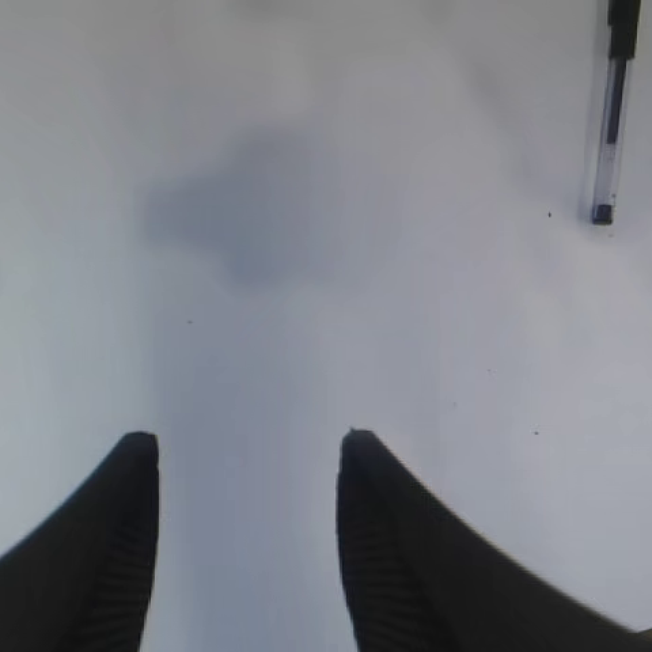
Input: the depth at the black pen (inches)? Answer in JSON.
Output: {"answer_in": 12.7}
